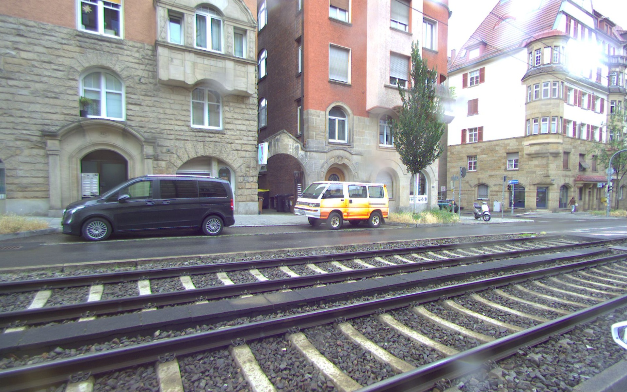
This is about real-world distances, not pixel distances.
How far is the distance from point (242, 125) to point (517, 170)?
30753 mm

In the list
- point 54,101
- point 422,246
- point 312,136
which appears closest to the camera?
point 422,246

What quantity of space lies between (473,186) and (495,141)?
17.9 feet

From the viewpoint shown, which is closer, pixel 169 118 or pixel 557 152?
pixel 169 118

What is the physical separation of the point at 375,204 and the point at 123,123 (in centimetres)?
1099

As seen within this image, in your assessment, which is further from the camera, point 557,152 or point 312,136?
point 557,152

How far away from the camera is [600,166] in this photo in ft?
104

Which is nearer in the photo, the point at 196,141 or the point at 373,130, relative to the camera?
the point at 196,141

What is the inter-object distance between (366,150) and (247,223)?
985 cm

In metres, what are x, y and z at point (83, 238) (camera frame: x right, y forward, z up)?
(-6.54, 9.03, -1.09)

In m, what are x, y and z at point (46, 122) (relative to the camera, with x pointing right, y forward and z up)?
(-10.07, 12.01, 2.72)

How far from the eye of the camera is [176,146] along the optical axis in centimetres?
1434

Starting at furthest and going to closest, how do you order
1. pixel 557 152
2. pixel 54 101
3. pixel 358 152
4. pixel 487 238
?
1. pixel 557 152
2. pixel 358 152
3. pixel 54 101
4. pixel 487 238

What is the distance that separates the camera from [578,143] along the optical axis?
35.3m

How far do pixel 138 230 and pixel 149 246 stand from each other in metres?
1.37

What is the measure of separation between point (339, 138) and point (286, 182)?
416cm

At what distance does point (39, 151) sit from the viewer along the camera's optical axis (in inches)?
471

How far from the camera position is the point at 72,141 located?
40.9 feet

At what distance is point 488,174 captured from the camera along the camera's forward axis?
36.6m

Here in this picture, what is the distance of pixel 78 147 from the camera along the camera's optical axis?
41.3 ft

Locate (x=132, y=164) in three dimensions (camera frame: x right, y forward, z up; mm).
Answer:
(-7710, 13537, 1364)

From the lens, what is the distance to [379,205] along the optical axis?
1456cm

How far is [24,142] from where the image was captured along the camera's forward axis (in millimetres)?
11727
